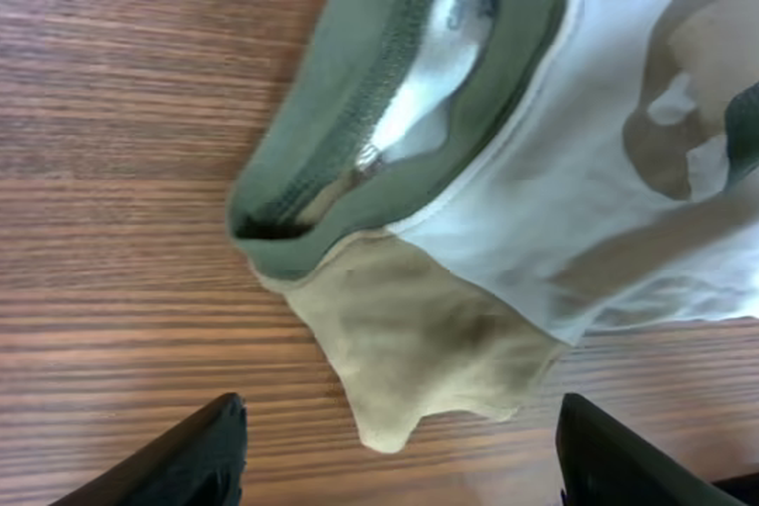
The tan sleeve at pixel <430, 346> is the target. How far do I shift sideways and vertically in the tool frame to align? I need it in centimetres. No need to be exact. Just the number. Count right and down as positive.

1, 3

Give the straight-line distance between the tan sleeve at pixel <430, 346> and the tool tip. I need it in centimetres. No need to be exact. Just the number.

8

